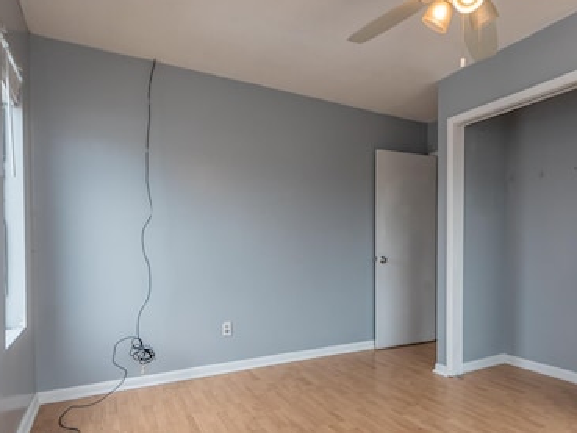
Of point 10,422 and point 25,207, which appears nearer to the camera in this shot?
point 10,422

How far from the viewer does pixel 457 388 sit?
2.71m

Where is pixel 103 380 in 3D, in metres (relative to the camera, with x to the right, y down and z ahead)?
(-1.31, 1.21, 3.06)

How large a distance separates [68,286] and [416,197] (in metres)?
3.22

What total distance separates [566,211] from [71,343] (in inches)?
151

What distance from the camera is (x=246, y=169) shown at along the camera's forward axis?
3.64m

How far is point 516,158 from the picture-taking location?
3.33 metres

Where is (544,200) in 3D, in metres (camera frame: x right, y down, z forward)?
(2.14, -0.13, 3.09)

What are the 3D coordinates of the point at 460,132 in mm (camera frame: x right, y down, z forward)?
(1388, -667, 3129)

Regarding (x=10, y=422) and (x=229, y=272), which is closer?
(x=10, y=422)

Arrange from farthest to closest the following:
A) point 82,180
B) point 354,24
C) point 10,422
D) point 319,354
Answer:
point 319,354 > point 82,180 > point 354,24 > point 10,422

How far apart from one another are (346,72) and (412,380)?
2.52m

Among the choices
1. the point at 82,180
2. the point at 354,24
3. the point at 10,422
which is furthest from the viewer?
the point at 82,180

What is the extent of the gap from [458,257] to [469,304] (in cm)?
44

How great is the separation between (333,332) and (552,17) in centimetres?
299

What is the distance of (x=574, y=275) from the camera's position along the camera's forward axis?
2821 mm

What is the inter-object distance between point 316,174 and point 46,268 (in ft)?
7.34

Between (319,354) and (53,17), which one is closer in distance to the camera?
(53,17)

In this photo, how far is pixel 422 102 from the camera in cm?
389

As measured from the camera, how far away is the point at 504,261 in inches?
130

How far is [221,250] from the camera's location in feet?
11.5

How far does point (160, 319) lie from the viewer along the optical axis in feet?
10.7

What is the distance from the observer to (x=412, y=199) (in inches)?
166
